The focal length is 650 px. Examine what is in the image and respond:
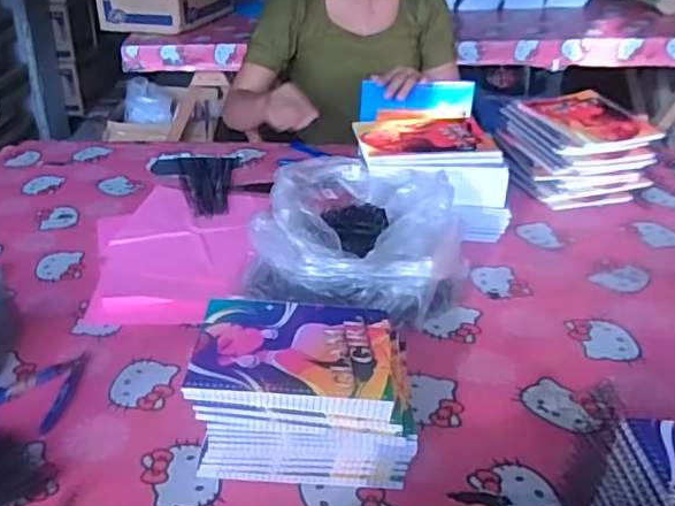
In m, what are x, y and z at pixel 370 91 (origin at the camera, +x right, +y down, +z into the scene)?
(0.058, -0.302, 1.235)

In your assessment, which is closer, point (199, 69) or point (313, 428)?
point (313, 428)

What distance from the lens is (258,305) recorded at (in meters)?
0.740

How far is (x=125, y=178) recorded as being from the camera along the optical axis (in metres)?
1.219

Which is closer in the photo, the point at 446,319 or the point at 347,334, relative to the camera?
the point at 347,334

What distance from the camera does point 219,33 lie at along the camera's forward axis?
2337 mm

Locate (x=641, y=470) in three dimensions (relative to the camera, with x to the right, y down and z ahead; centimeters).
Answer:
(21.4, 15.6, 50.7)

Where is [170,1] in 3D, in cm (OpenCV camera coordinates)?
(-60.2, -90.8, 228.0)

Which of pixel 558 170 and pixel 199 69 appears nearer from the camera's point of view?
pixel 558 170

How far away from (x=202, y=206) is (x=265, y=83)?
433 millimetres

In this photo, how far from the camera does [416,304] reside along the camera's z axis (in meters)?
0.849

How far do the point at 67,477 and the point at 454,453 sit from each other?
0.390m

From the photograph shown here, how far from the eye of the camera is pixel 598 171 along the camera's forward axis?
1.153 m

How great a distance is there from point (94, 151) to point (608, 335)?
1.010 meters

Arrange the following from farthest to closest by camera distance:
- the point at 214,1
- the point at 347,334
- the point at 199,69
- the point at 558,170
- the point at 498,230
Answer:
the point at 214,1
the point at 199,69
the point at 558,170
the point at 498,230
the point at 347,334

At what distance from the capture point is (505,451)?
27.49 inches

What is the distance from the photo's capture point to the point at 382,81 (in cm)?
122.4

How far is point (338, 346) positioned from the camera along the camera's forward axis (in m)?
0.677

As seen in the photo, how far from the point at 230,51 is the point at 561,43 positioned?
112.5 cm

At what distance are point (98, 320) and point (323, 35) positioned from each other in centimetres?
86.0

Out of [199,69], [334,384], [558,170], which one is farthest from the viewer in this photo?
[199,69]

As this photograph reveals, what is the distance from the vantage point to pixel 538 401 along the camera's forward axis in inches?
30.07

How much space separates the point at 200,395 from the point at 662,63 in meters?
2.219
